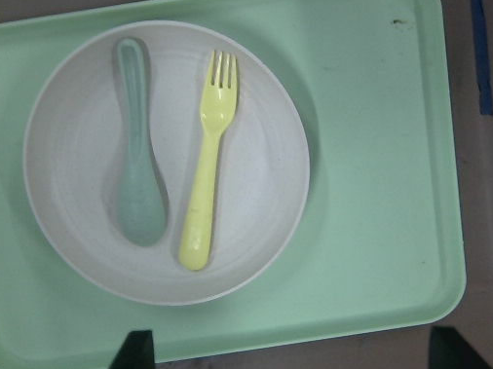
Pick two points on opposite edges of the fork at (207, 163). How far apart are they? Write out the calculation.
Physical size: about 15.8 cm
Endpoints: (190, 269), (226, 53)
Apparent size = sqrt((226 - 190)^2 + (269 - 53)^2) = 219 px
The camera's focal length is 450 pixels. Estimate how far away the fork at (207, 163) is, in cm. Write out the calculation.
Depth = focal length * physical size / apparent size = 450 * 15.8 / 219 = 32.5 cm
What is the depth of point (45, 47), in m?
0.320
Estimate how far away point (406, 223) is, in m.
0.346
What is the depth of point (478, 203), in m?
0.346
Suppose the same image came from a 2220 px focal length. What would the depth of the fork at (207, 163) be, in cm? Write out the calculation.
Depth = focal length * physical size / apparent size = 2220 * 15.8 / 219 = 160.2 cm
